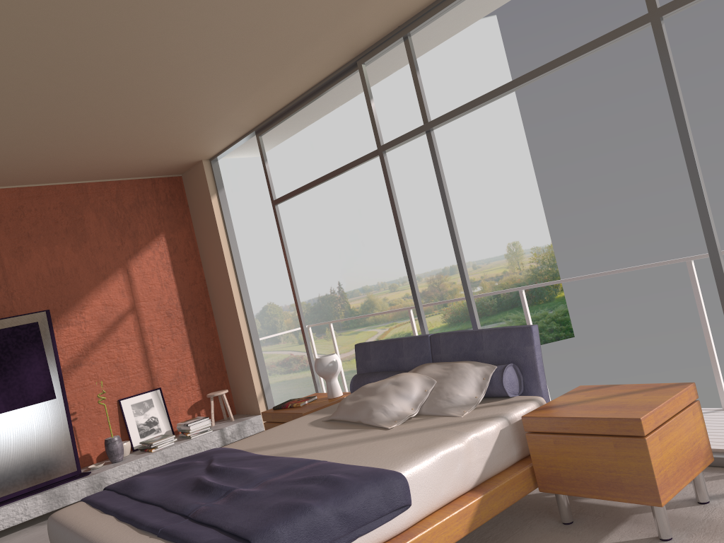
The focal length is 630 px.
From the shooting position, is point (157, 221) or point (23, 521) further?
point (157, 221)

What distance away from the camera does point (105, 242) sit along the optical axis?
22.0 ft

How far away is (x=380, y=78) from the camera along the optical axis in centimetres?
560

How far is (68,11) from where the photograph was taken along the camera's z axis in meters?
3.32

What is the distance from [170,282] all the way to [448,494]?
5010 millimetres

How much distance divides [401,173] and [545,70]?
20363mm

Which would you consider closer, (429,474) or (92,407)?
(429,474)

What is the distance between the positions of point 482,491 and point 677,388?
3.45 feet

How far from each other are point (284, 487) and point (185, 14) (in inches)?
106

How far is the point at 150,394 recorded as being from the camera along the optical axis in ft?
22.1

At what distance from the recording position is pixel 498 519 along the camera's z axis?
11.0 ft

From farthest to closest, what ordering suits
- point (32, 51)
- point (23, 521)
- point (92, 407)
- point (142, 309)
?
point (142, 309) > point (92, 407) > point (23, 521) > point (32, 51)

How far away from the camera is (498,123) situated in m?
24.0

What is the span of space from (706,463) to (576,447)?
2.07ft

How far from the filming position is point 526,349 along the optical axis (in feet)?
12.0

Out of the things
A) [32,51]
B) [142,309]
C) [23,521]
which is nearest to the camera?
[32,51]

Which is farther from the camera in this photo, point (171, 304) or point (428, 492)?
point (171, 304)

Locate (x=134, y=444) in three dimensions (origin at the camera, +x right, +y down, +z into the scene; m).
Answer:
(-2.34, 1.78, 6.47)

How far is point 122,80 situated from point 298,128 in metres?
2.46

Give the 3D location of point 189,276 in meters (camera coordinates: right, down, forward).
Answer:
(-1.99, 0.05, 7.25)

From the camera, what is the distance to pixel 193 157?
6.76 m

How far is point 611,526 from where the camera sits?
298 cm

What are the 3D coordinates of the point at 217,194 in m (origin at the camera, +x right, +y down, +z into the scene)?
(-1.61, -0.86, 6.99)
